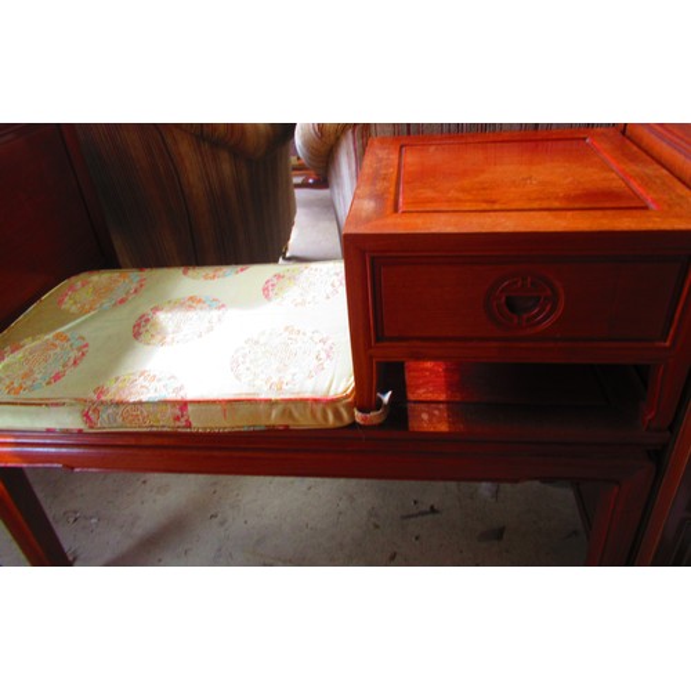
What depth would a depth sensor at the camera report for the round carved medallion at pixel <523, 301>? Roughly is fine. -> Estimated at 1014mm.
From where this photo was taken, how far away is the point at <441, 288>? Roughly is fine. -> 999mm or so.
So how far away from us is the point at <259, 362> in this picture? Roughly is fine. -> I'd estimate 1189mm.
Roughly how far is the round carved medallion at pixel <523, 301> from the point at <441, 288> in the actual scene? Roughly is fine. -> Best guess: 106mm.
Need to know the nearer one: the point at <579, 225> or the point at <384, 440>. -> Pretty sure it's the point at <579, 225>.
